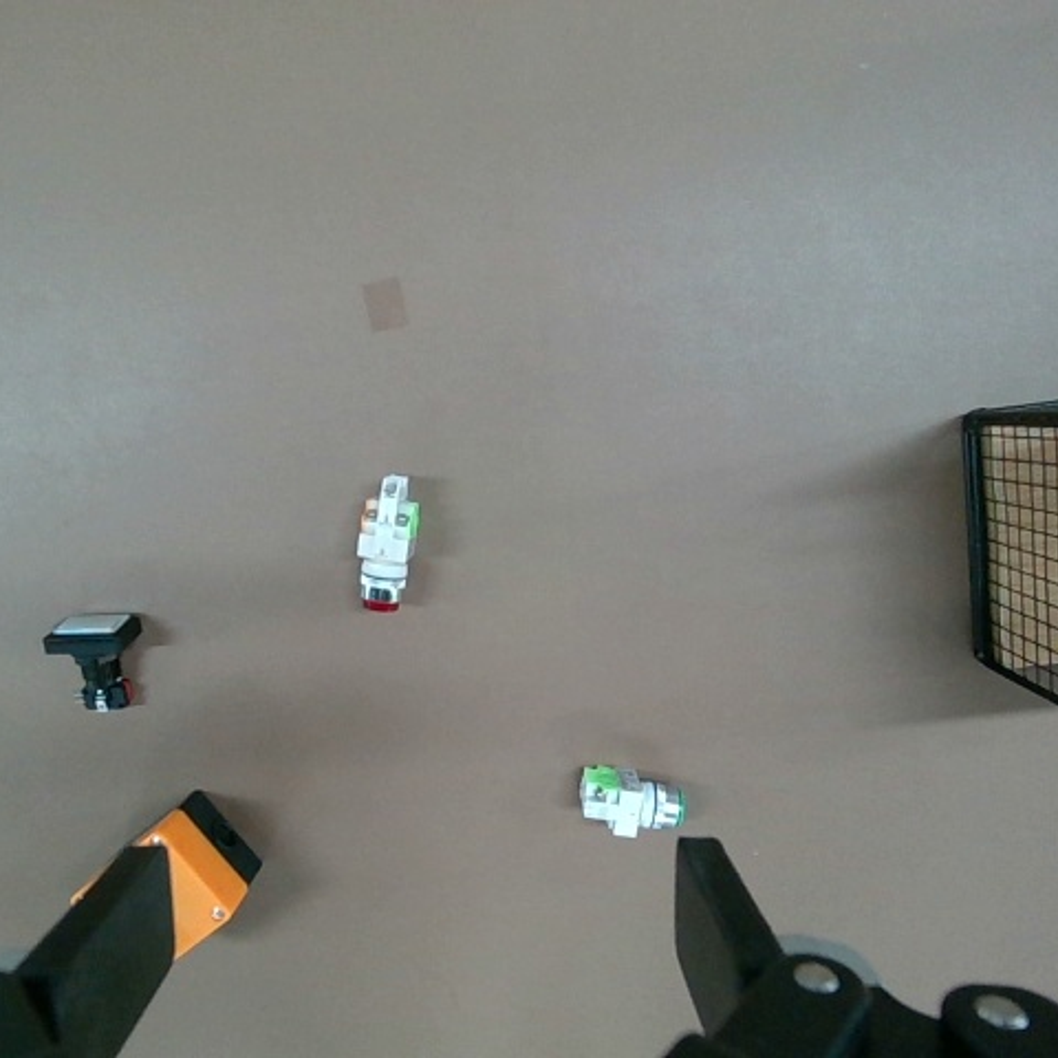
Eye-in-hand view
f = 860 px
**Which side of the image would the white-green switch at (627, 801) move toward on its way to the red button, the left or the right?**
left

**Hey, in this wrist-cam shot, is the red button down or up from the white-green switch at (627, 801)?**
up

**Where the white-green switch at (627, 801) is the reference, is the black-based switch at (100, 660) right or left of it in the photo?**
left

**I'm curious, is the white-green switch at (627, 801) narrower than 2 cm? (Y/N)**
N

